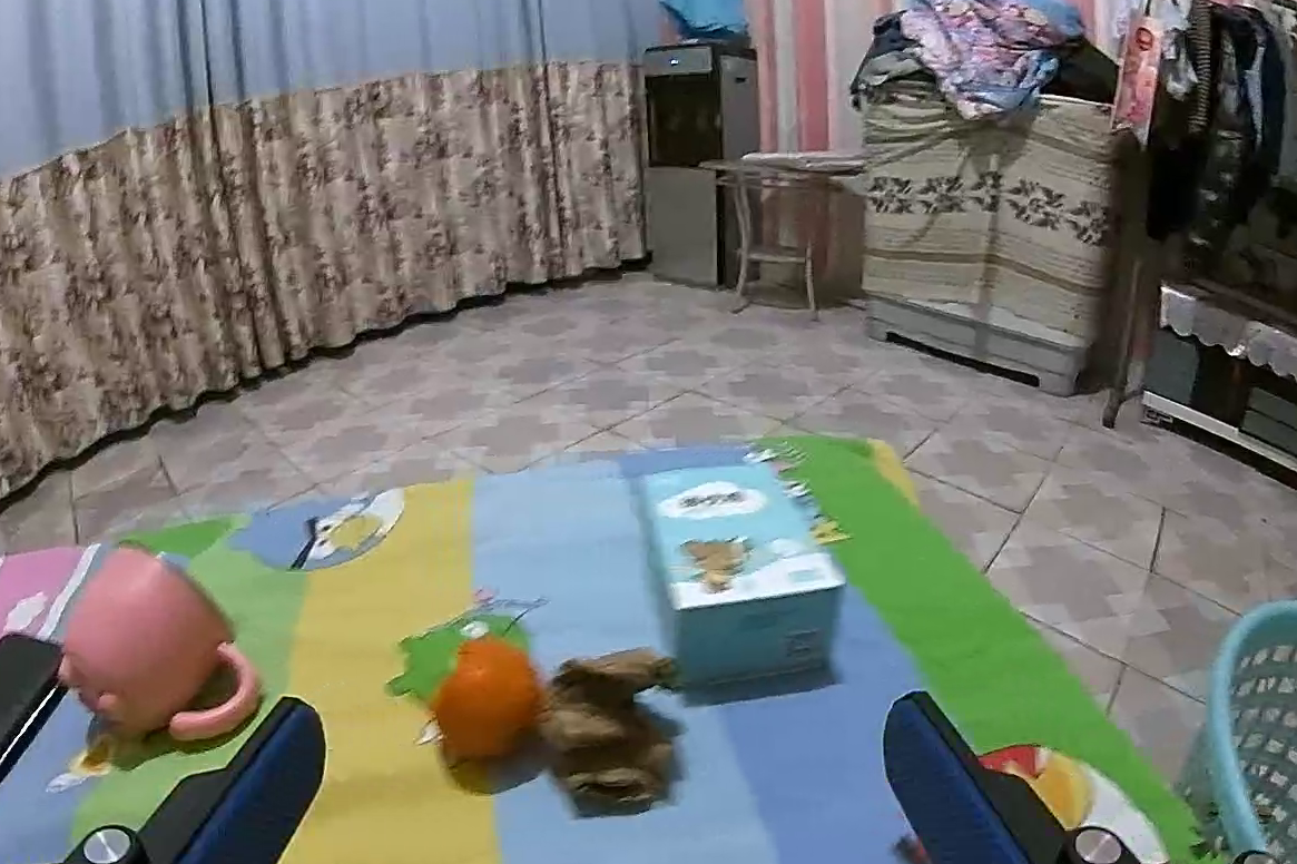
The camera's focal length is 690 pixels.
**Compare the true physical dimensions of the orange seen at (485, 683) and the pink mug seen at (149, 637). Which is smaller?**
the orange

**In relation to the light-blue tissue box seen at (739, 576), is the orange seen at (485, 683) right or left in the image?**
left

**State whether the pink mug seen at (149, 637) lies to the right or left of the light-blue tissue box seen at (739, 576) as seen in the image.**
left

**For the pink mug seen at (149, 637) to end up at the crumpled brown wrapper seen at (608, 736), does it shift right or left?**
right

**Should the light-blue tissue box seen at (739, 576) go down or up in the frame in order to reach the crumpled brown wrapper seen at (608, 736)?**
down

